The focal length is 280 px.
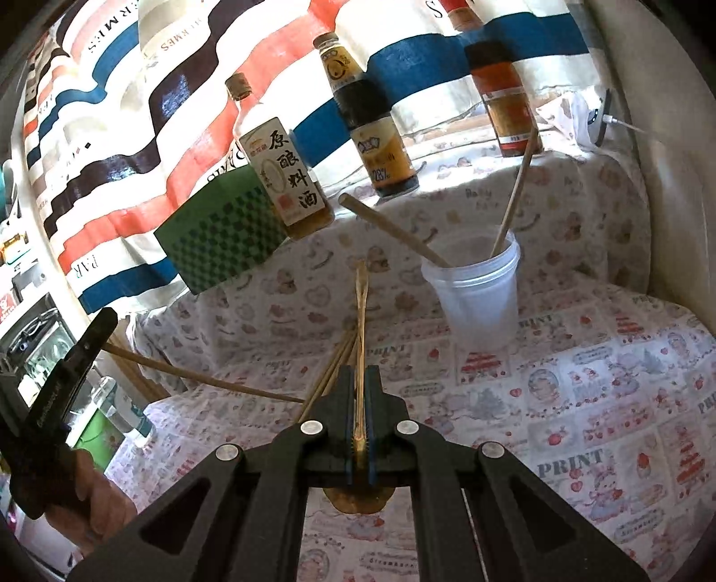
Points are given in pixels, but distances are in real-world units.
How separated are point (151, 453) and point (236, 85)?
1.883ft

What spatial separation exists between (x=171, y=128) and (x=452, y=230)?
0.451 m

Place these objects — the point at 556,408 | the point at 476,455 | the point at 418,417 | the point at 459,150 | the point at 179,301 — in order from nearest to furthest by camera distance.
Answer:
the point at 476,455 < the point at 556,408 < the point at 418,417 < the point at 459,150 < the point at 179,301

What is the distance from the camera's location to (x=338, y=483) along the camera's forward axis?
0.202ft

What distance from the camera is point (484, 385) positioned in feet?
0.731

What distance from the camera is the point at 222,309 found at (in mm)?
426

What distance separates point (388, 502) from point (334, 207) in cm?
38.7

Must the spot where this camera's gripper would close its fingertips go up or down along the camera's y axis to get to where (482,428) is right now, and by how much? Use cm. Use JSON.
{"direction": "down", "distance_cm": 6.5}

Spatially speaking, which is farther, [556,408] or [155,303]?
[155,303]

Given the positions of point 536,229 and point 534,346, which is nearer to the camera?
point 534,346

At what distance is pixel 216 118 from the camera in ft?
1.089

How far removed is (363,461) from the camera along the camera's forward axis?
0.072m

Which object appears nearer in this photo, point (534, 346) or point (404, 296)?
point (534, 346)

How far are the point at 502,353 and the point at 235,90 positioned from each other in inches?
17.61

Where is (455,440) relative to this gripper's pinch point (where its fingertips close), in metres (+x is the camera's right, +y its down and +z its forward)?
(0.077, 0.074, 0.062)

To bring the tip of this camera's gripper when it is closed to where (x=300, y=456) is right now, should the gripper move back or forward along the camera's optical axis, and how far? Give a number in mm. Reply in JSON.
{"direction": "back", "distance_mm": 65}

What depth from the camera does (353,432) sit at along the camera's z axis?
7.8 centimetres

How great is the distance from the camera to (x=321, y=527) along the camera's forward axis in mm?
163

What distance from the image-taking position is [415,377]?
10.68 inches

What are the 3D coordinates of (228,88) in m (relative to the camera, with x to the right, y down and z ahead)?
(-0.171, -0.283, 0.252)

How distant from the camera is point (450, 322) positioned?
0.873 feet

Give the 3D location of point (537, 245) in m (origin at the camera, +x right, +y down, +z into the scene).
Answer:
(0.222, -0.070, 0.283)

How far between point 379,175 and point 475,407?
10.95 inches

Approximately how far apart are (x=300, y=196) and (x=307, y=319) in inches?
6.98

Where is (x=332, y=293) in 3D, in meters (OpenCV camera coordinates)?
(-0.035, -0.012, 0.374)

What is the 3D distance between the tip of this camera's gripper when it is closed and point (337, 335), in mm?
272

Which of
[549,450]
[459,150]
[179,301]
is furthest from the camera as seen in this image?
[179,301]
